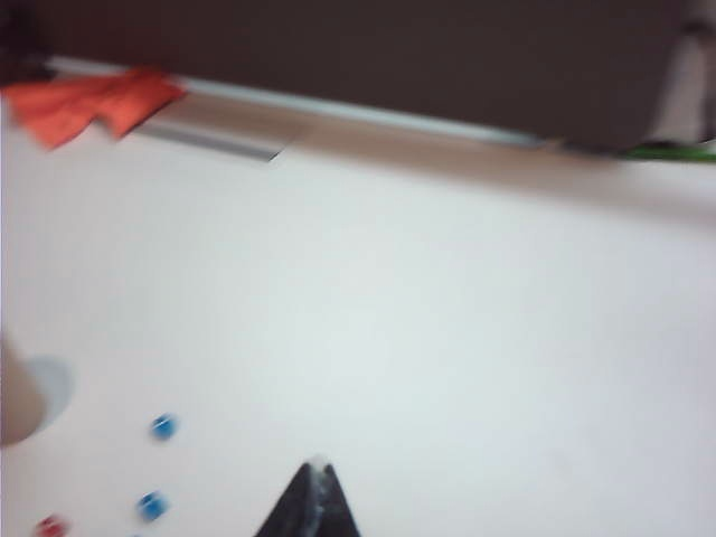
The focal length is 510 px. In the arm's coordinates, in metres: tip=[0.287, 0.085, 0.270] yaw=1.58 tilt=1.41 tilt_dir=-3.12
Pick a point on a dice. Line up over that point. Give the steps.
Dice: at (152, 506)
Where the gripper would land: below the picture
Error right in the picture ≈ -0.137 m
Error up in the picture ≈ 0.098 m
Picture right, in the arm's axes = (cos(yaw), sin(yaw)) = (cos(1.58), sin(1.58)) = (-0.009, 1.000)
Picture up, in the arm's axes = (-sin(yaw), cos(yaw)) = (-1.000, -0.009)
Move = error right * picture right + error up * picture up = -0.137 * (-0.009, 1.000) + 0.098 * (-1.000, -0.009) = (-0.097, -0.138) m
Target = tip + move = (0.287, 0.085) + (-0.097, -0.138) = (0.190, -0.053) m
Length of the move = sqrt((-0.097)^2 + (-0.138)^2) = 0.169 m
Lined up already (within 0.02 m)? 0.169 >= 0.02, so no
